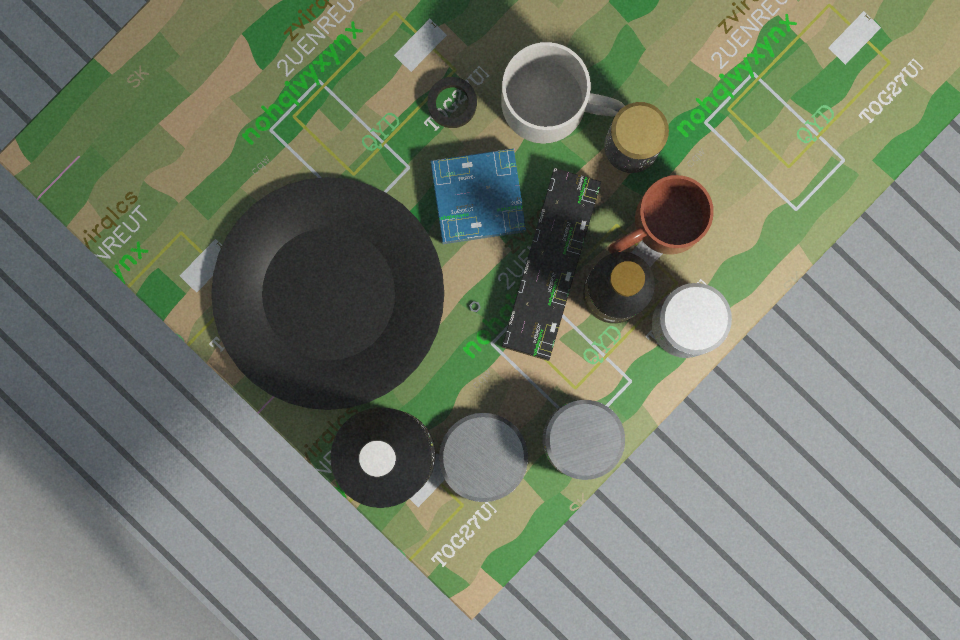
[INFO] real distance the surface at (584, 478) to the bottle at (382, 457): 0.27 metres.
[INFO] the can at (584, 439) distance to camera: 2.32 metres.
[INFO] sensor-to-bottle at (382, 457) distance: 2.12 metres.
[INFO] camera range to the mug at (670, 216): 2.43 metres.
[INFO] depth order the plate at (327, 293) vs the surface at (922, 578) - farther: The surface at (922, 578).
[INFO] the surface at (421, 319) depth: 2.42 metres.
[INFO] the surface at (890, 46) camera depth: 2.45 metres.
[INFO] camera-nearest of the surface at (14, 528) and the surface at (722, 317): The surface at (722, 317).
